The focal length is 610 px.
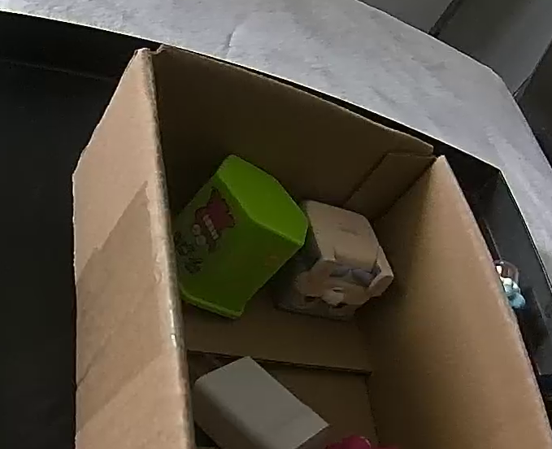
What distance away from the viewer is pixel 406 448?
10.22 inches

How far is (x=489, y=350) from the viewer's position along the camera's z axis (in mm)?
238

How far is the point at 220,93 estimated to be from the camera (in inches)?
9.65

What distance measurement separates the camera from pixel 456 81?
708 mm

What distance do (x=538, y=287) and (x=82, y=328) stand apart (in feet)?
1.175

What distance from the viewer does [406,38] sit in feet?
2.403

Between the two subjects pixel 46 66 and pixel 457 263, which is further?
pixel 46 66

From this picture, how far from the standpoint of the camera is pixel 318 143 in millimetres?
276

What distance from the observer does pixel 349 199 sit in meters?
0.303

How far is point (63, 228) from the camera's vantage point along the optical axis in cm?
26.9

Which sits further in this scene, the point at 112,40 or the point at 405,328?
the point at 112,40

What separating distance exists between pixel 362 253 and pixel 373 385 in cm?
6.5

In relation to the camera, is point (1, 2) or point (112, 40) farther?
point (1, 2)

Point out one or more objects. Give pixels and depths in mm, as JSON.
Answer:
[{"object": "lime-green hexagonal plastic container", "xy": [239, 236], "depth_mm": 241}, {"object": "white rectangular charger block", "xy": [261, 419], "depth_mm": 219}, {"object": "open brown cardboard box", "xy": [138, 326], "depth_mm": 164}, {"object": "beige printed cube toy", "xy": [341, 260], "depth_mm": 278}]

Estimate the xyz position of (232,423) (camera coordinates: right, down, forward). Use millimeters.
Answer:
(-15, 73, 215)

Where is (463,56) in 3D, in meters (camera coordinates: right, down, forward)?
(0.269, -0.243, 0.809)

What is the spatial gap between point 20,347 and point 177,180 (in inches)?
3.98

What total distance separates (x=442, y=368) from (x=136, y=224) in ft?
0.498
